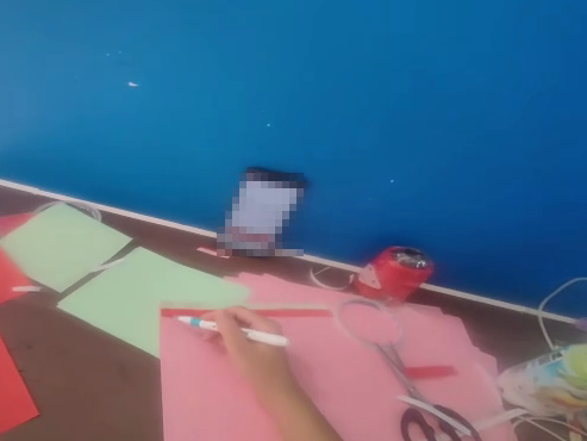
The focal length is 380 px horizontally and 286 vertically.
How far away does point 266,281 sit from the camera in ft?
1.648

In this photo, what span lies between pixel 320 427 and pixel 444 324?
276mm

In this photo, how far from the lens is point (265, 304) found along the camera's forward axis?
46.1 centimetres

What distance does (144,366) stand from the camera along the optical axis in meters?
0.341

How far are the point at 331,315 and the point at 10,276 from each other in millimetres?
385

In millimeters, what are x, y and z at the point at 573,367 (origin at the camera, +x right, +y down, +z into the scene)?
(249, 181, 413)

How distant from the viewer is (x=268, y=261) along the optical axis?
536 mm

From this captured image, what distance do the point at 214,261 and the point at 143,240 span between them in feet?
0.345

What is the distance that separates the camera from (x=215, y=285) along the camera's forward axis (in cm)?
46.5

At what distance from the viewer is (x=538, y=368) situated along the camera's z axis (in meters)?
0.439

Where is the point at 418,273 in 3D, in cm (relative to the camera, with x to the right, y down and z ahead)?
(14.0, 8.4, 48.7)

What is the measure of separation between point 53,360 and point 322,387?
0.270 meters

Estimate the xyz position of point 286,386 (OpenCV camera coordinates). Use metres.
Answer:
(-0.007, 0.192, 0.330)

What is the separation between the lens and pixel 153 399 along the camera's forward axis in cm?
31.6

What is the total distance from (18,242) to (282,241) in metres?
0.346

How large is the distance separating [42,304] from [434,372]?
1.440ft

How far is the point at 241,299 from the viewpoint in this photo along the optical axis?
0.457 m

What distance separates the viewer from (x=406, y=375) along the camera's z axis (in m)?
0.437
